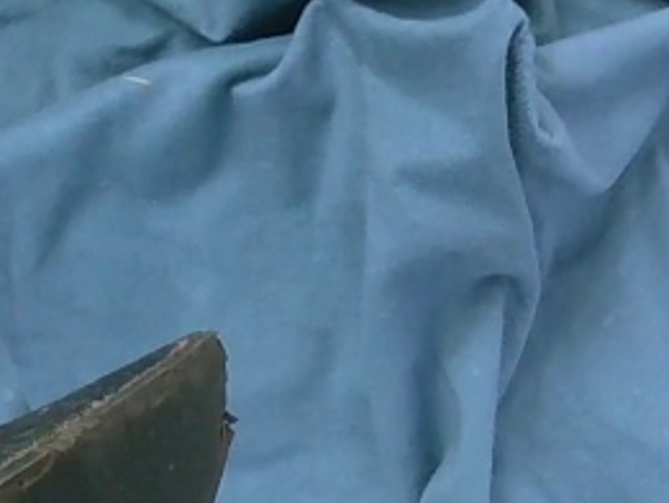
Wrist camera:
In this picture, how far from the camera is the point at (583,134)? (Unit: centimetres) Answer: 27.0 centimeters
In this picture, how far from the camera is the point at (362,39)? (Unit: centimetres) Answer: 24.7 centimeters
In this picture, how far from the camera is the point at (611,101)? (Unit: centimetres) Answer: 27.5 centimeters
